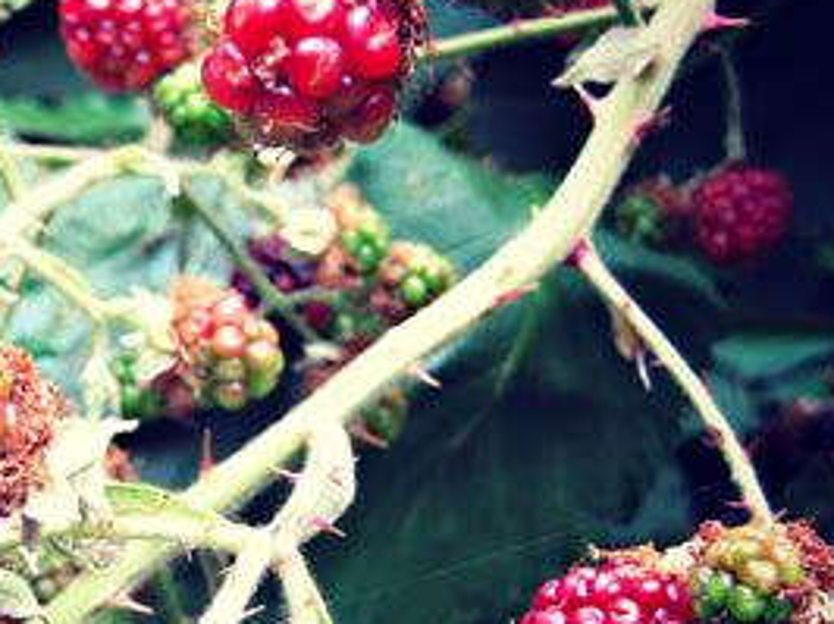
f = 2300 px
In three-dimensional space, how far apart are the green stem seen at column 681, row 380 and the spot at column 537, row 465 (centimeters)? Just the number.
5.9
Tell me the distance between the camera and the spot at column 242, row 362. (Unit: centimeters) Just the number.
23.2
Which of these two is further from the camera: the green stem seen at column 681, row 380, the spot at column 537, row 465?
spot at column 537, row 465
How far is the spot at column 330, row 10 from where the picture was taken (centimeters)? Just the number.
19.4
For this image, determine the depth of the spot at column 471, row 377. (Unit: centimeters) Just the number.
27.1
